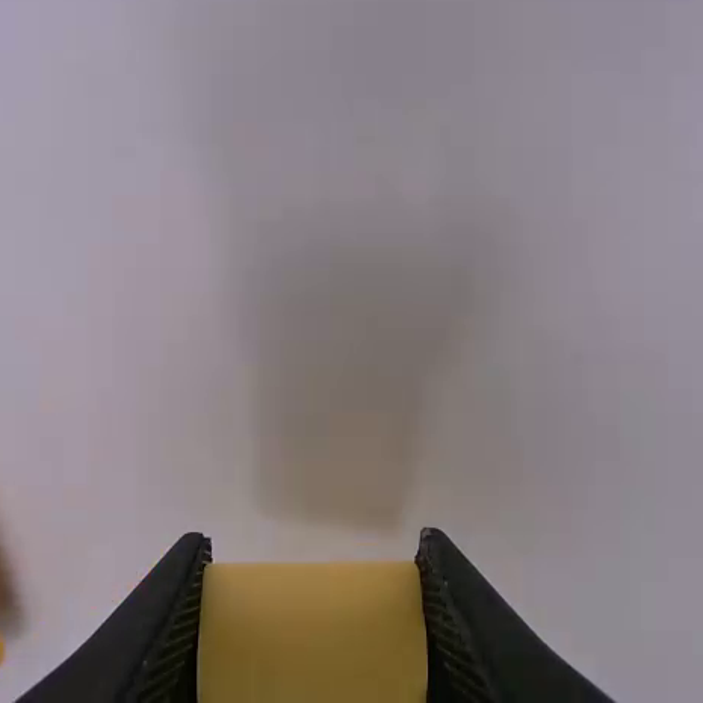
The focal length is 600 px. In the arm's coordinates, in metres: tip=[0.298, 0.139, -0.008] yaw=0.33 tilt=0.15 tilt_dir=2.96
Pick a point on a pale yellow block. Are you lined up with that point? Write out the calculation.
Pale yellow block: at (330, 634)
Spot straight below the gripper: (311, 564)
Offset right in the image: about 0.004 m
Offset up in the image: about 0.001 m
Image right, in the arm's axes = (cos(yaw), sin(yaw)) = (cos(0.33), sin(0.33)) = (0.946, 0.324)
Image up, in the arm's axes = (-sin(yaw), cos(yaw)) = (-0.324, 0.946)
Move = offset right * image right + offset up * image up = 0.004 * (0.946, 0.324) + 0.001 * (-0.324, 0.946) = (0.003, 0.002) m
Target = tip + move = (0.298, 0.139) + (0.003, 0.002) = (0.301, 0.141) m
Distance to move = sqrt(0.003^2 + 0.002^2) = 0.004 m
Lined up (within 0.02 m)? 0.004 < 0.02, so yes
